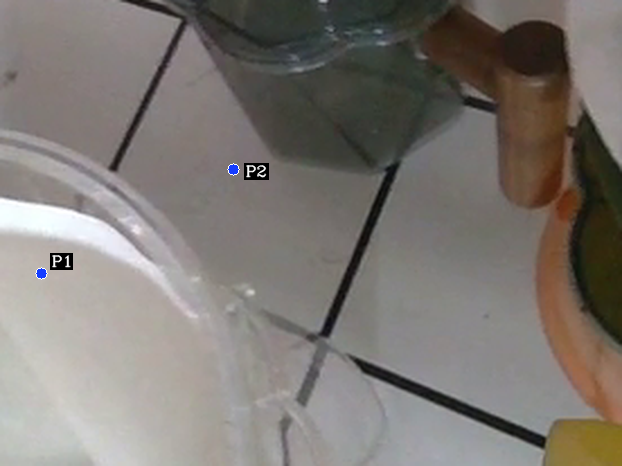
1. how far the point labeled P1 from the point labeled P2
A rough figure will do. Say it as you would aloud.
twenty centimetres
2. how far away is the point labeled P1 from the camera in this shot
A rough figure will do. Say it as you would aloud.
thirteen centimetres
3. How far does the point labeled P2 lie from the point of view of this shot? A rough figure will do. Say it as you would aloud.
thirty-three centimetres
